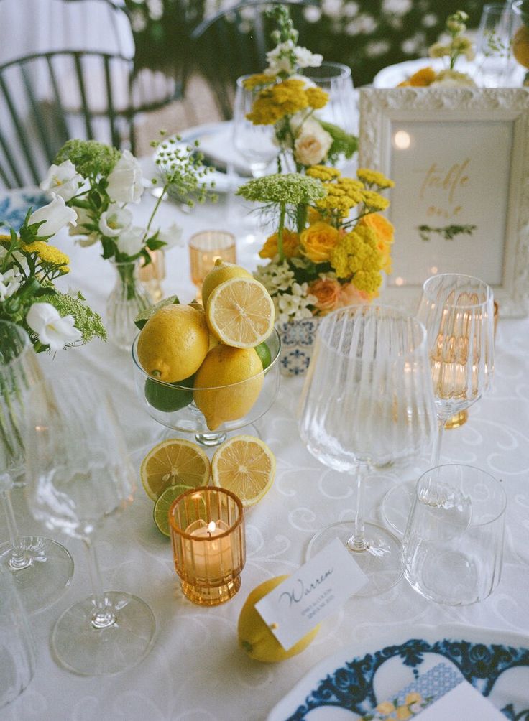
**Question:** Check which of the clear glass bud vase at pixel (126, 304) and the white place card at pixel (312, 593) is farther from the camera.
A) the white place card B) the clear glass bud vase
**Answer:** B

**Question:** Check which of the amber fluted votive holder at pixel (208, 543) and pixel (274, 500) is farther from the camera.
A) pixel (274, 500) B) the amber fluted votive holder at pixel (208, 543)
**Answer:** A

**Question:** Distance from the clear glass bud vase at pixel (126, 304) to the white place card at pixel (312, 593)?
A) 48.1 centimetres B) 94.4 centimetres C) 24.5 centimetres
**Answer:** A

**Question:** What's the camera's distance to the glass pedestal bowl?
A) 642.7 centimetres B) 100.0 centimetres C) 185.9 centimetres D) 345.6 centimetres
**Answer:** B

